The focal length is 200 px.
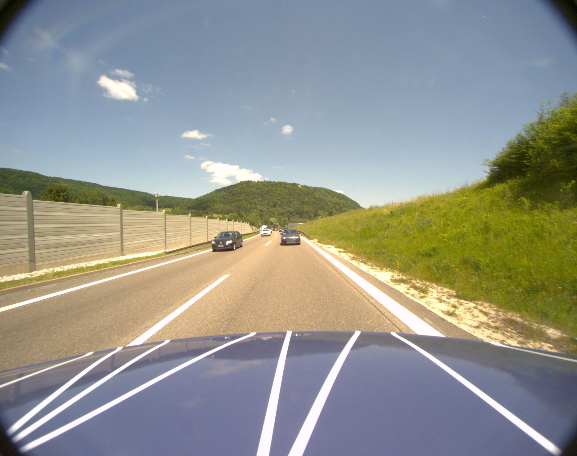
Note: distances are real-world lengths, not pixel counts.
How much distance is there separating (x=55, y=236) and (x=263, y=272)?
29.5 feet

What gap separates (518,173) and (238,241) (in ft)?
66.1

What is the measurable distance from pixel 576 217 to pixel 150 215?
20278mm

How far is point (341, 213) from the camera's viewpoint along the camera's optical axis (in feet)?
146

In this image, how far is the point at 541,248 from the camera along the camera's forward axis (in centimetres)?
578

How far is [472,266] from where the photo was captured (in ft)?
20.3

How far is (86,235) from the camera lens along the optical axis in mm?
9796

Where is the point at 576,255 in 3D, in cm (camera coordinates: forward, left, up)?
(487, -690, -60)

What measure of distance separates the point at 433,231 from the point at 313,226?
1548 inches

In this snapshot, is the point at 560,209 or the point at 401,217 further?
the point at 401,217

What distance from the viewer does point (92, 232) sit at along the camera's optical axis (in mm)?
10037

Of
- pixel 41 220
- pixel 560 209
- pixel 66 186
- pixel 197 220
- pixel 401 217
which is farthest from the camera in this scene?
pixel 66 186

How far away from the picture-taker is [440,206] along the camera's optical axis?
52.0 feet

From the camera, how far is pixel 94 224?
10.2 metres

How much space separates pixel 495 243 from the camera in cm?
711

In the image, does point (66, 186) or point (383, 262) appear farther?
point (66, 186)

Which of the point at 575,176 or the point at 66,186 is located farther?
the point at 66,186

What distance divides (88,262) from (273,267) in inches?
362

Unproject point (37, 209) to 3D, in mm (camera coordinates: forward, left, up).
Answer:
(7915, 9831, 815)

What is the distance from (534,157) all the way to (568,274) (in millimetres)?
11699

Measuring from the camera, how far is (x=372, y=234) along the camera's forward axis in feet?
53.7

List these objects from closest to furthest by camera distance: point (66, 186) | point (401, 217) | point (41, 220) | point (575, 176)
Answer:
point (41, 220) → point (575, 176) → point (401, 217) → point (66, 186)

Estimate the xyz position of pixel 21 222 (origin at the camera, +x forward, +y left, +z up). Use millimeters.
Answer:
(7439, 9853, 290)
